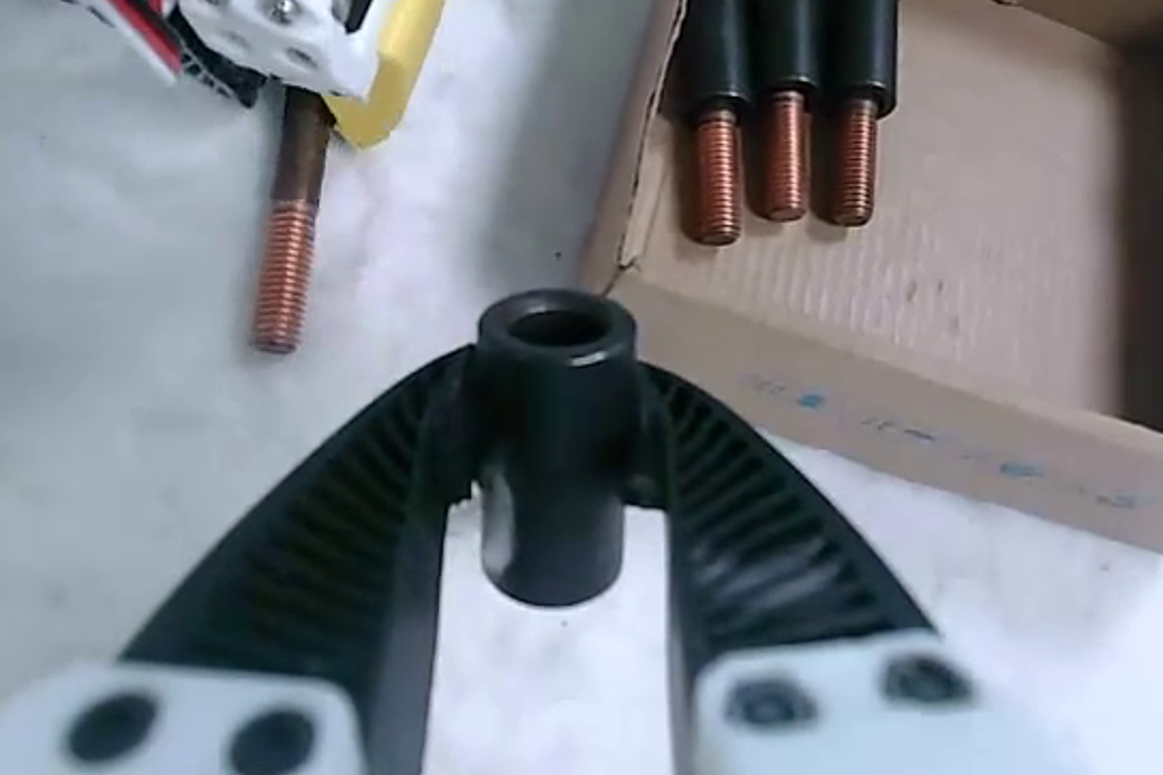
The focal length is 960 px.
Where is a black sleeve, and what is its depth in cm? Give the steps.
Position in the image: (553, 482)
Opposite edges: (557, 290), (557, 606)
Span in pixels = 606 − 290 = 316 px
Actual span ≈ 4.1 cm
Depth = focal length × actual span / span in pixels = 960 × 4.1 / 316 = 12.5 cm
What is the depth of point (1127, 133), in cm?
25.7
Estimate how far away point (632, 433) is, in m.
0.121
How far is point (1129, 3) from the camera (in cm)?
25.7
